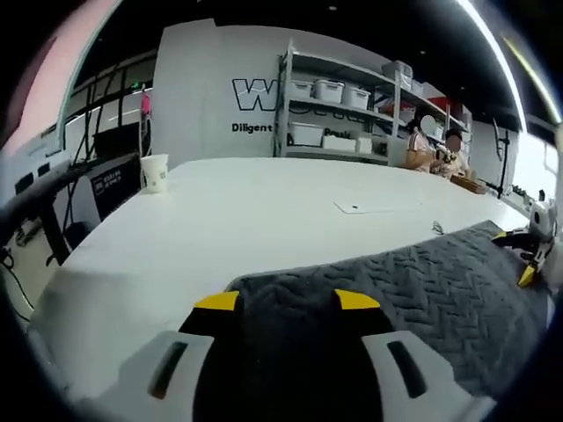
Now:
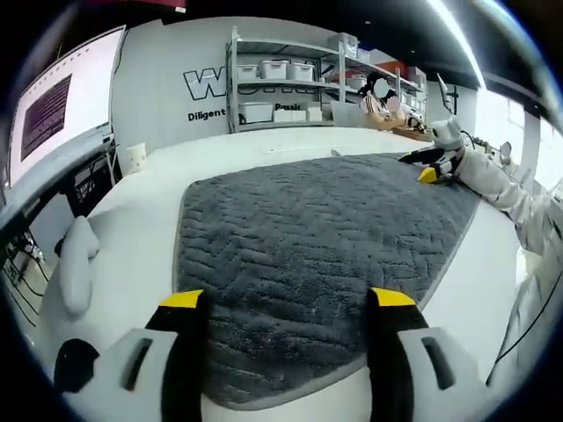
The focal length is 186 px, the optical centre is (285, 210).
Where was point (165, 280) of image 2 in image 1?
out of view
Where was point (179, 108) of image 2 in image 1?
[223, 116]
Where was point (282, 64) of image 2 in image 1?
[339, 87]
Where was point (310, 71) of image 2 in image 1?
[365, 98]
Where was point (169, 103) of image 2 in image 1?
[214, 108]
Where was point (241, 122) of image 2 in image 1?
[288, 143]
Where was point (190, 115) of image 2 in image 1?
[234, 125]
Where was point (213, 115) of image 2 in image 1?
[258, 130]
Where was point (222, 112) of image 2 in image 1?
[268, 128]
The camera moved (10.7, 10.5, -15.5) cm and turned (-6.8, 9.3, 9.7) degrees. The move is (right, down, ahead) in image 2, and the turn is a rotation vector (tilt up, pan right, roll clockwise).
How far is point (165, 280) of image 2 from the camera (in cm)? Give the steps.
Match in image 1: out of view, so can't triangulate
Depth by eye ≈ 12.6 cm
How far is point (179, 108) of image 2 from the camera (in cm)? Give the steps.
Match in image 1: (223, 116)
Lens distortion: too large to triangulate
Depth by eye ≈ 194.5 cm
